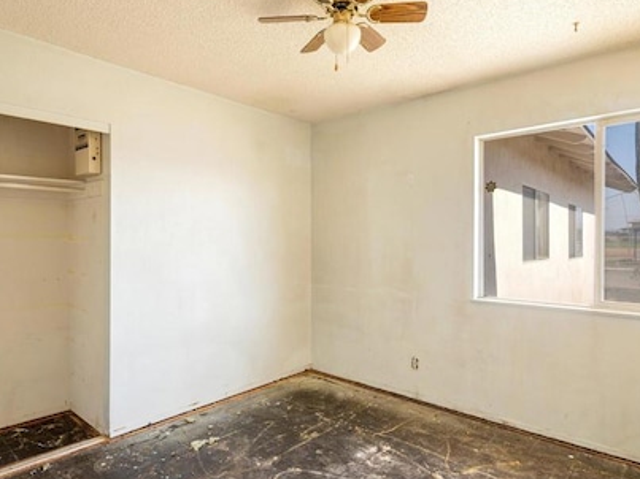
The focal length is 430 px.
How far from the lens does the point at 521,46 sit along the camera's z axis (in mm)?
2709

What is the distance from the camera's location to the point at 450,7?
7.43 feet

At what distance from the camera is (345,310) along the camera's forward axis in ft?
14.0

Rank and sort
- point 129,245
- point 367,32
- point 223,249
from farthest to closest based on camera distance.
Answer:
point 223,249 → point 129,245 → point 367,32

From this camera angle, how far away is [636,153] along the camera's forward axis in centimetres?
282

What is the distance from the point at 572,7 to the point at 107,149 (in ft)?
9.71

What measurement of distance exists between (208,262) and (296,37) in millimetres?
1927

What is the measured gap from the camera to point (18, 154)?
3269mm

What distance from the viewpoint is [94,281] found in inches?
125

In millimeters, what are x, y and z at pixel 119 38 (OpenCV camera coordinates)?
(-1216, -1217, 2620)

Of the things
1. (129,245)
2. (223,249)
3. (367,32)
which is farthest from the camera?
(223,249)

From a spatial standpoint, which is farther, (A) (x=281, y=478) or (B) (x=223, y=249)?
(B) (x=223, y=249)

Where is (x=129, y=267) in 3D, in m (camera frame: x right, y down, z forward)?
(-1.38, 0.20, 3.11)

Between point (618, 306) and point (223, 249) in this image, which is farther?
point (223, 249)

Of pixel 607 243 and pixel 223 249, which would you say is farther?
pixel 223 249

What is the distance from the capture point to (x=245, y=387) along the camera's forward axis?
3.92 meters

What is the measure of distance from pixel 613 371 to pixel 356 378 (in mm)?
2123

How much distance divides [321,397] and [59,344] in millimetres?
2208

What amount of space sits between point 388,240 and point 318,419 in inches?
64.2

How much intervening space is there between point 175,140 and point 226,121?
0.55 metres

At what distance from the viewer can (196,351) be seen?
3534 millimetres

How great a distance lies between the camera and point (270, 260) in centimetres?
417

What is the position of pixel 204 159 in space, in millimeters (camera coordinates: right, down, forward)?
(-968, -666, 3596)
